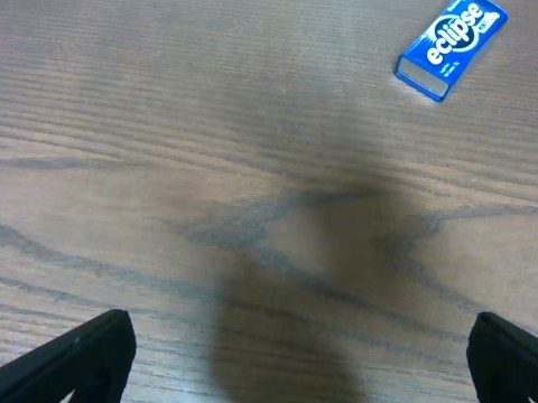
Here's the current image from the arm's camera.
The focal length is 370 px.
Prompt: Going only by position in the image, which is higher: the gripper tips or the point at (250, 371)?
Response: The gripper tips.

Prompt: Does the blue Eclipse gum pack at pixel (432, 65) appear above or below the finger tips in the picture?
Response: Above.

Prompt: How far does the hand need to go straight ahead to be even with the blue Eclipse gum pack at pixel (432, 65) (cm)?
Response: 17.0 centimeters.

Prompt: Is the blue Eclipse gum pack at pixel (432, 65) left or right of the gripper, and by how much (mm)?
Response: Right by 83 millimeters.

